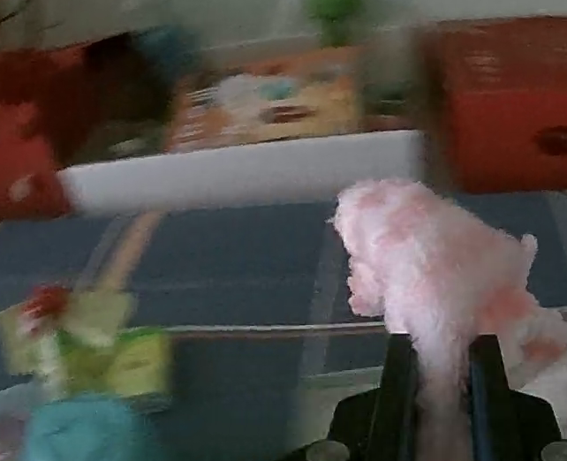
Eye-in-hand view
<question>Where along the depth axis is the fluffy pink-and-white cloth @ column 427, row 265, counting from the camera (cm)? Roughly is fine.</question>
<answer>The estimated depth of the fluffy pink-and-white cloth @ column 427, row 265 from the camera is 12 centimetres.</answer>
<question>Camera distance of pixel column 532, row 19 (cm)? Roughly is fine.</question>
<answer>The z-distance from the camera to pixel column 532, row 19 is 68 centimetres.</answer>
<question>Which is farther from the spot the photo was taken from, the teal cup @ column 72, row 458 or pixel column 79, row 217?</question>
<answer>When the teal cup @ column 72, row 458 and pixel column 79, row 217 are compared by camera distance, the farther is pixel column 79, row 217.</answer>
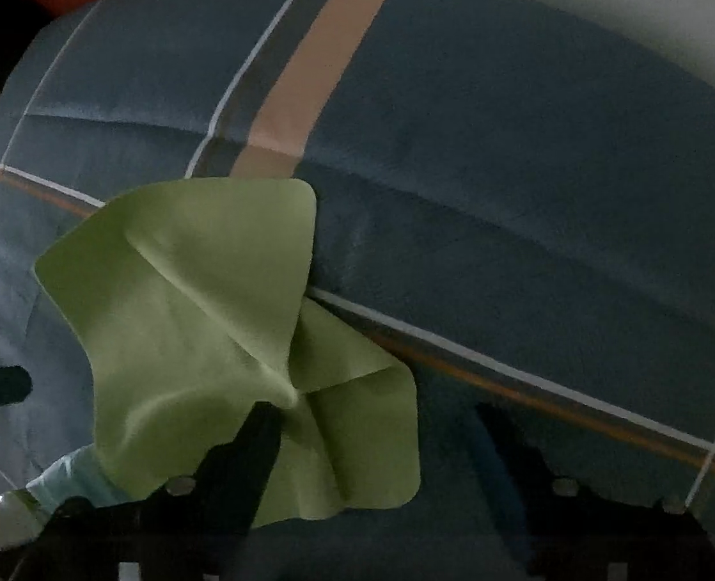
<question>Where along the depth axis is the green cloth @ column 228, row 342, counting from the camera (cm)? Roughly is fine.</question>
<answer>The estimated depth of the green cloth @ column 228, row 342 from the camera is 13 centimetres.</answer>
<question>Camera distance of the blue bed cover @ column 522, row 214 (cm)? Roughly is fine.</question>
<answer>The z-distance from the camera to the blue bed cover @ column 522, row 214 is 12 centimetres.</answer>
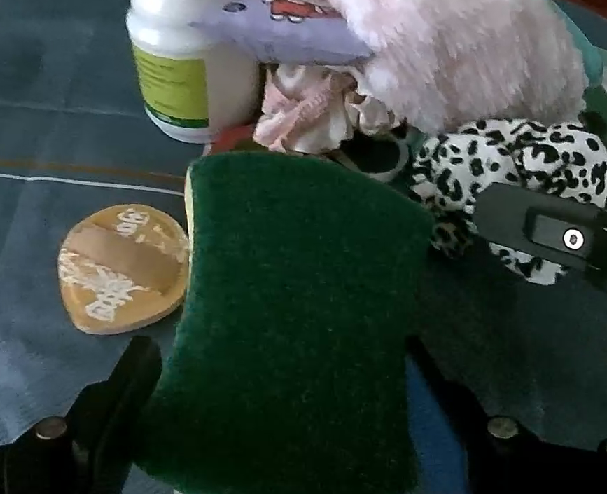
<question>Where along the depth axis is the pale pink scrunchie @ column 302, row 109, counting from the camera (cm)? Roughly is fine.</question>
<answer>The estimated depth of the pale pink scrunchie @ column 302, row 109 from the camera is 16 centimetres.</answer>
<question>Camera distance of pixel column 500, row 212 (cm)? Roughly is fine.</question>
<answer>The z-distance from the camera to pixel column 500, row 212 is 11 centimetres.</answer>
